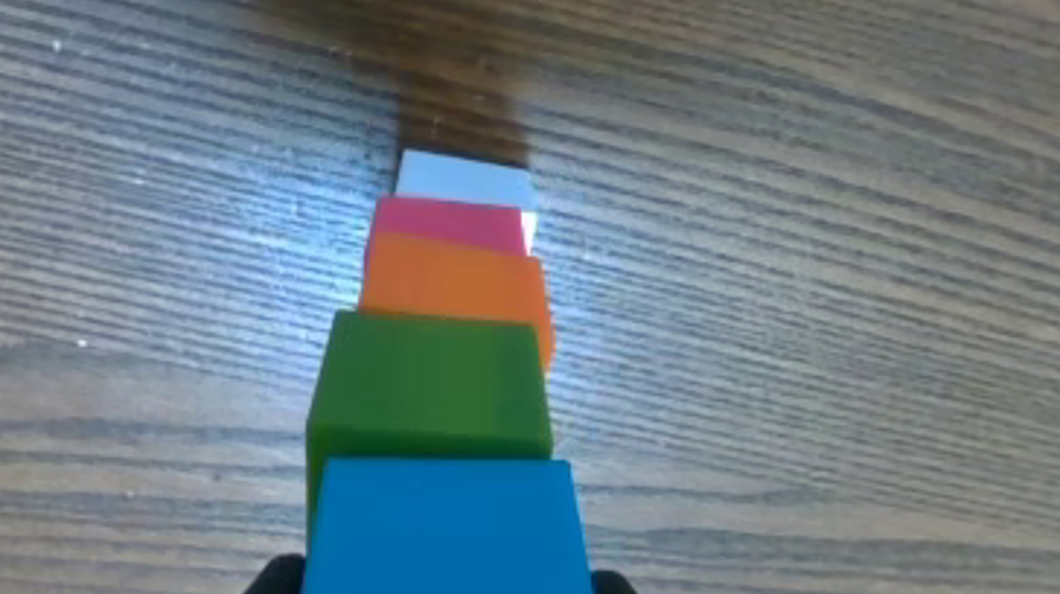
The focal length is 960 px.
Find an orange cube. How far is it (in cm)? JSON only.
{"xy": [441, 280], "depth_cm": 13.2}
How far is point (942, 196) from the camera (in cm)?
19.3
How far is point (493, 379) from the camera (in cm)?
10.9
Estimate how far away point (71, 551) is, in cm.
23.6
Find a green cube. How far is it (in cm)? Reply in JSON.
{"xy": [429, 385], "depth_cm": 10.7}
